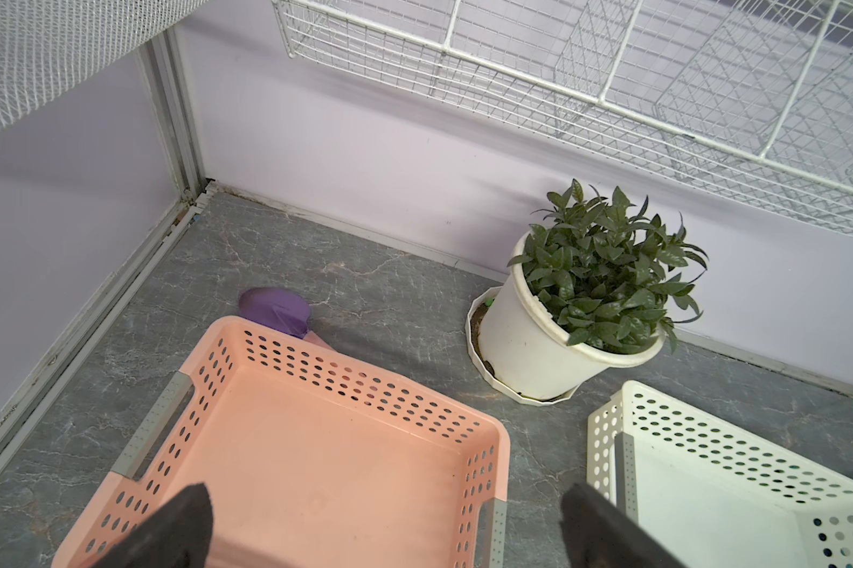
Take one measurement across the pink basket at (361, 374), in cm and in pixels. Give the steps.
Real size ≈ 30.1 cm
Edges: (125, 447), (502, 555)
Size in the image = √((502 − 125)² + (555 − 447)²) = 392 px
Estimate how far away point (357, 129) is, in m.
0.477
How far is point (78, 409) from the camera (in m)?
0.357
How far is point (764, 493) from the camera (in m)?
0.438
